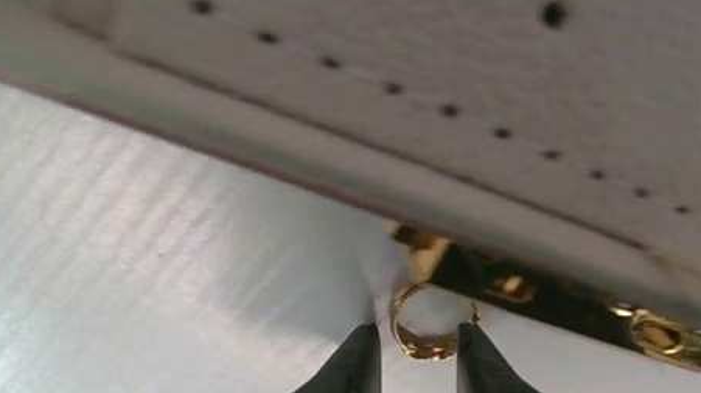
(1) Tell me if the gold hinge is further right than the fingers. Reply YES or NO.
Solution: YES
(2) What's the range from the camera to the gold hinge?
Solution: Close to 6.1 cm.
